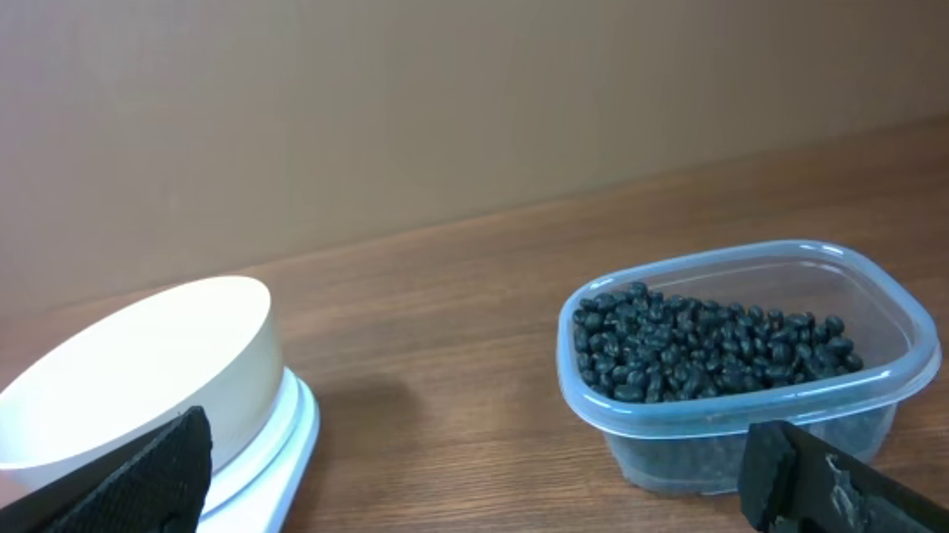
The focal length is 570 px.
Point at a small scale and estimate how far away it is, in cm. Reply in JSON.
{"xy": [253, 486], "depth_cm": 32.2}
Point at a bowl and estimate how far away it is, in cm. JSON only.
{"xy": [678, 439], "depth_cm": 23.2}
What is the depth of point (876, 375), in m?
0.217
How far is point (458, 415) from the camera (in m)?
0.367
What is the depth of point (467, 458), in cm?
33.2
